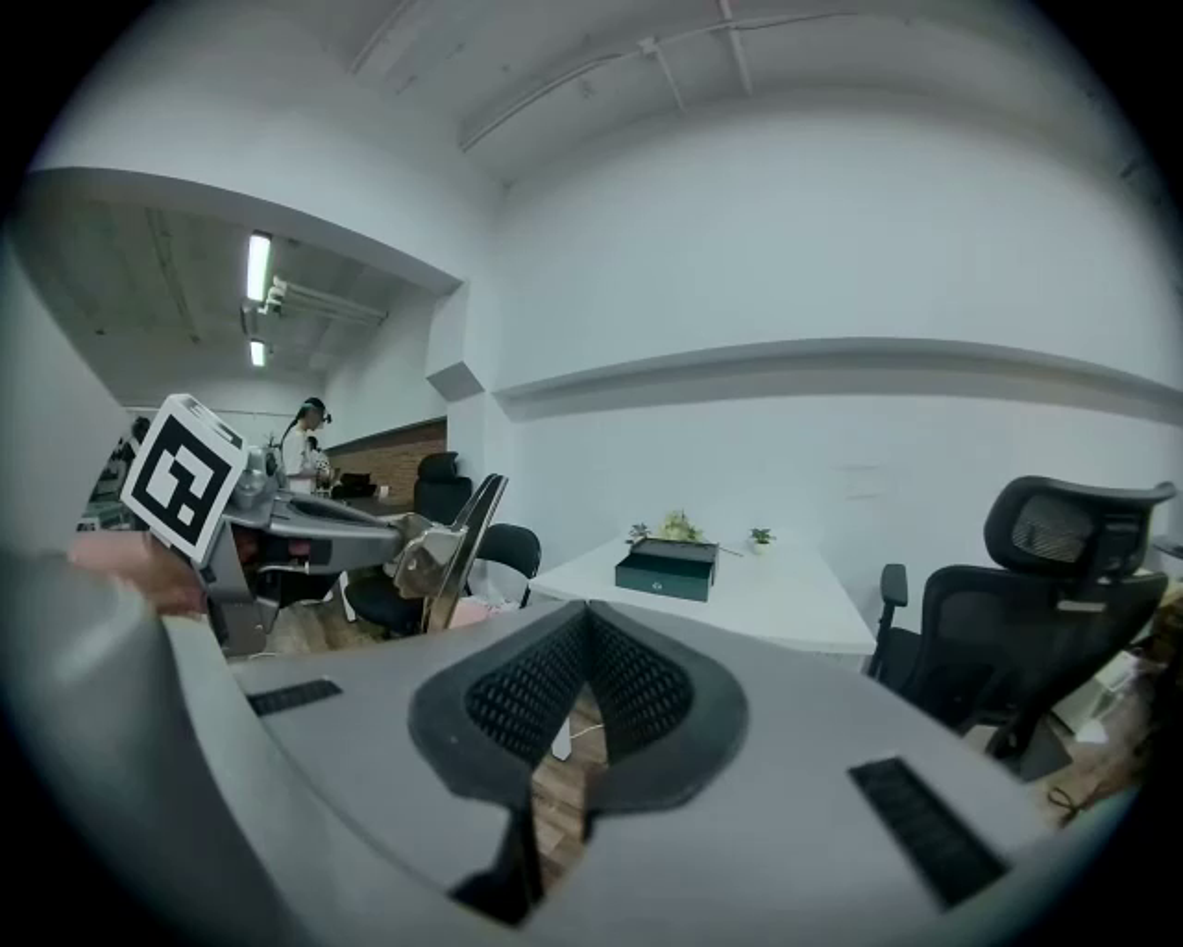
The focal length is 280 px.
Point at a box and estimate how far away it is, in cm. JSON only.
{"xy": [671, 579], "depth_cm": 61.2}
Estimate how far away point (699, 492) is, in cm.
105.7
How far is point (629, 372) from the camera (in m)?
1.173
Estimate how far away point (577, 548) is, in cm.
135.1
